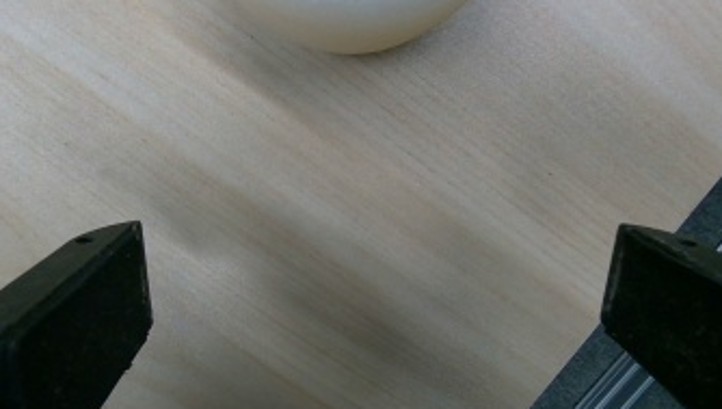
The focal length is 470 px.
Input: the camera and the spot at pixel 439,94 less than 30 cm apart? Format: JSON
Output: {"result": true}
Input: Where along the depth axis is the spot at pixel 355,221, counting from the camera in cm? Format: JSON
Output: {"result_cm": 13.1}
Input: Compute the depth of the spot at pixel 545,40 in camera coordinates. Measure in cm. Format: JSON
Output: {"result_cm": 12.4}
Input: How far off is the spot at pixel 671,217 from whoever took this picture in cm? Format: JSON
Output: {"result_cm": 14.1}
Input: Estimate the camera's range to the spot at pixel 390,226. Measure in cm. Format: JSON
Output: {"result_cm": 13.2}
